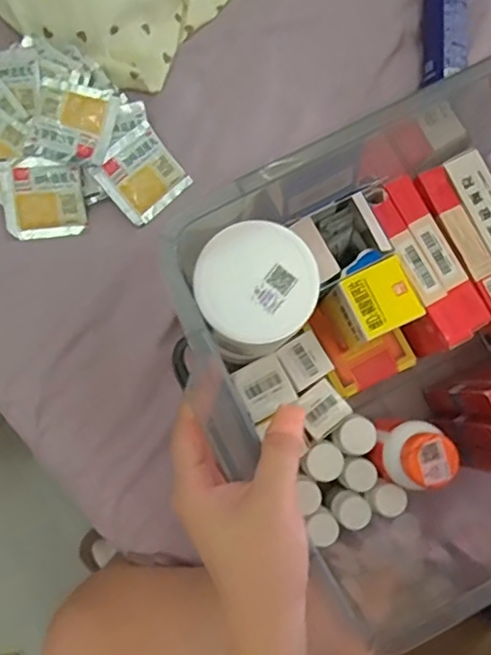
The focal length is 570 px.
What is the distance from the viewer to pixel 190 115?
52.7cm

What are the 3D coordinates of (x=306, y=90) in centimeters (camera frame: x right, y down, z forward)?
(5.7, -22.0, 54.0)

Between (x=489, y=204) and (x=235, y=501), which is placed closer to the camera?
(x=235, y=501)

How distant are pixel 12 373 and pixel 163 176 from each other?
212 mm

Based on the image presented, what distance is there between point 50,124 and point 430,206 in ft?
1.046

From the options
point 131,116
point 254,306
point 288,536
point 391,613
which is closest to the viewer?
point 288,536

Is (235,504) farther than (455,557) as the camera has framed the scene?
No

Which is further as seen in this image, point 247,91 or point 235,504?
point 247,91

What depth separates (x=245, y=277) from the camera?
0.351 metres

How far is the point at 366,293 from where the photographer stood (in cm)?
41.4

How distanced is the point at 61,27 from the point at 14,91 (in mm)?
72

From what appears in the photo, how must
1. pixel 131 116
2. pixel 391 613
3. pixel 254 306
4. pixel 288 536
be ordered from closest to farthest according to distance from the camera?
pixel 288 536 < pixel 254 306 < pixel 391 613 < pixel 131 116

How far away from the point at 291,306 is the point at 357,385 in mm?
171

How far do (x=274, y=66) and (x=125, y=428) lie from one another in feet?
1.167

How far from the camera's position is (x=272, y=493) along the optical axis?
0.291 metres

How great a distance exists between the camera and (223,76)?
1.744 feet

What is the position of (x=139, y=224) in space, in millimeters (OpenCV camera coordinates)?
(-93, -90, 501)

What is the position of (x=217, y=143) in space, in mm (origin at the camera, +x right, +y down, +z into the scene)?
(-26, -167, 527)

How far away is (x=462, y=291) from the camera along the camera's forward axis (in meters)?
0.451

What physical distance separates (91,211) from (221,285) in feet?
0.702

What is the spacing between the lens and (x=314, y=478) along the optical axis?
44.9cm

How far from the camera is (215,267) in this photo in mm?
351

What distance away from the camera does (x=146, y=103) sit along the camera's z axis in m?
0.520
